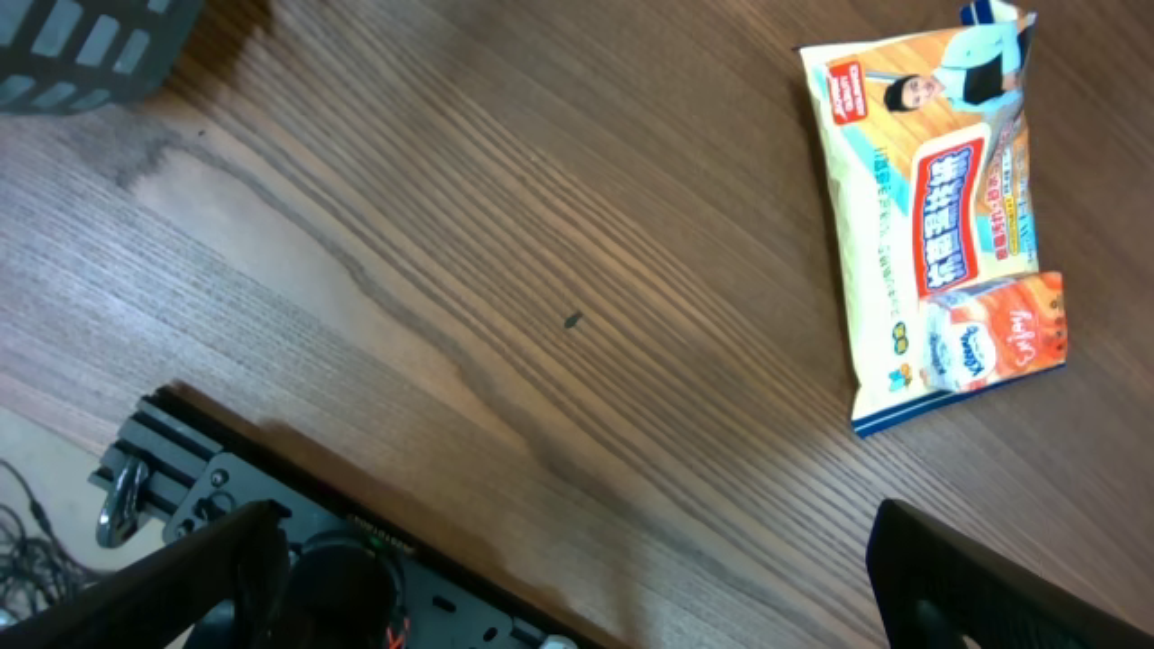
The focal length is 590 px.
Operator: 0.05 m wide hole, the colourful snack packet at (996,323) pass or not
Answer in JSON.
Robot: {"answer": false}
